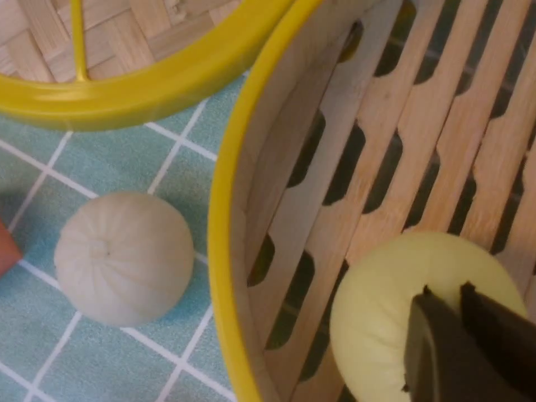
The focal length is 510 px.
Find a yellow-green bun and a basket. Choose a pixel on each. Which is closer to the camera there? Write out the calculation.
Yellow-green bun: at (436, 260), depth ~ 13.1 cm
Basket: at (387, 141), depth ~ 17.9 cm
Compare the depths: 13.1 < 17.9
Closer to the camera: yellow-green bun
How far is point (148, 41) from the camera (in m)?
0.21
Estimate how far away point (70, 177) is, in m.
0.22
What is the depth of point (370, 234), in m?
0.17
